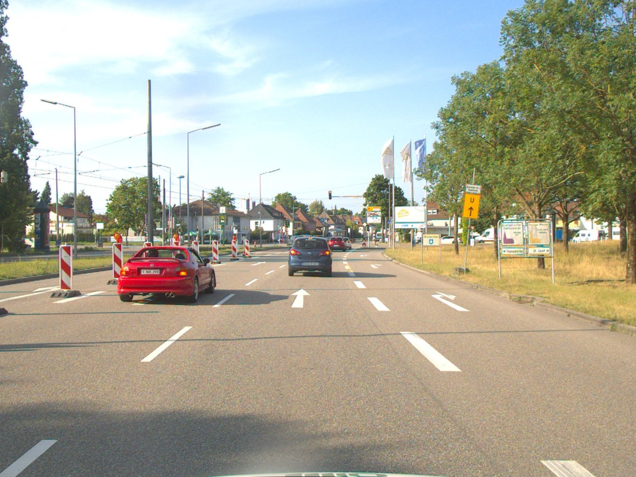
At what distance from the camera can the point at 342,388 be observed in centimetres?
650

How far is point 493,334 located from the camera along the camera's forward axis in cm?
1033

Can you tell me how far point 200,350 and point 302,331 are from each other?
7.24 feet

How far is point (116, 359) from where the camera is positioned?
7.82 m

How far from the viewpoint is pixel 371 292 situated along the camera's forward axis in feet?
58.4

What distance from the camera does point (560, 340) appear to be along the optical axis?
9986mm

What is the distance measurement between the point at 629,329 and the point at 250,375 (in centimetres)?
715

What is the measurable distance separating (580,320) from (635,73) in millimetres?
7172

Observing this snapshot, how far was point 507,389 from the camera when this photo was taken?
21.6 ft

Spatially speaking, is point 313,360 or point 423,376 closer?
point 423,376

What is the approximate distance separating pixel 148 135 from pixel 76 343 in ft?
107

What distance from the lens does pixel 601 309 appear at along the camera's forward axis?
43.4 feet

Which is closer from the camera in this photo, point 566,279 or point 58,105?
point 566,279

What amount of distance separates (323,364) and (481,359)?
2059 mm

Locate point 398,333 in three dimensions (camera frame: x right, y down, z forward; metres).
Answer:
(1.27, 1.44, 10.24)

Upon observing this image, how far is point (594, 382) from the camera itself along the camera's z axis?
7110mm

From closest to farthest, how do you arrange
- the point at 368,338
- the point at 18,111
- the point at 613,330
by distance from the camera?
the point at 368,338
the point at 613,330
the point at 18,111

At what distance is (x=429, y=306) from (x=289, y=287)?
19.3ft

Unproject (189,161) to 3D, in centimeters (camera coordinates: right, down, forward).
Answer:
(-922, -524, 4556)

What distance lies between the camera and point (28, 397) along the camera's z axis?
6.03 metres

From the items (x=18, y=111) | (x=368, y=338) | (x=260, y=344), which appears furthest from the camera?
(x=18, y=111)

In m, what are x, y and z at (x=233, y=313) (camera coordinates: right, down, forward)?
(-1.68, 1.42, 12.73)

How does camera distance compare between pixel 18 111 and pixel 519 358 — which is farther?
pixel 18 111
